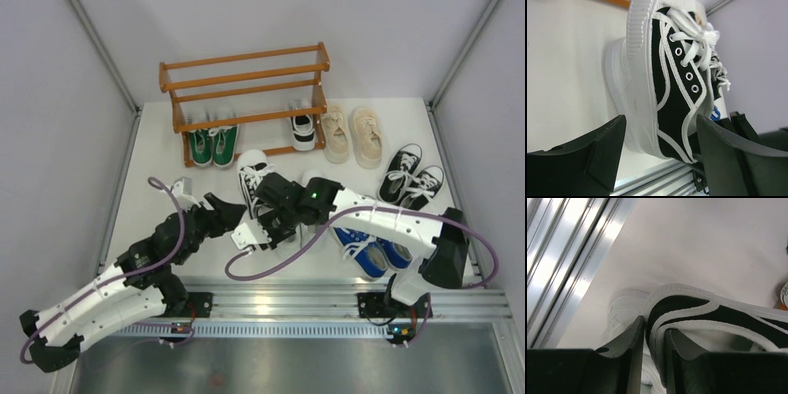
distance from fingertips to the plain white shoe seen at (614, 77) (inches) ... 9
